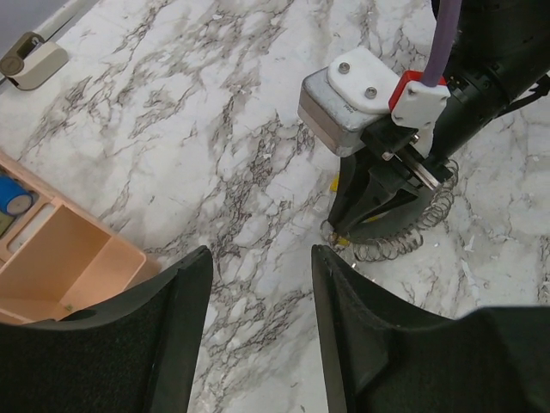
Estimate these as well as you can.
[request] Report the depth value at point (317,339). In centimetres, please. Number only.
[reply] 30.3
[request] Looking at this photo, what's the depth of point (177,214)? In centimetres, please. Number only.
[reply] 33.9
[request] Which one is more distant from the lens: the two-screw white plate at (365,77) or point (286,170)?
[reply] point (286,170)
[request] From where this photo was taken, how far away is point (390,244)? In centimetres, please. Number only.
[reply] 32.9
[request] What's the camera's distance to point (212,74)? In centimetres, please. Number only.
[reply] 39.2
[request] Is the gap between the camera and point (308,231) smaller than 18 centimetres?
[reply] No.
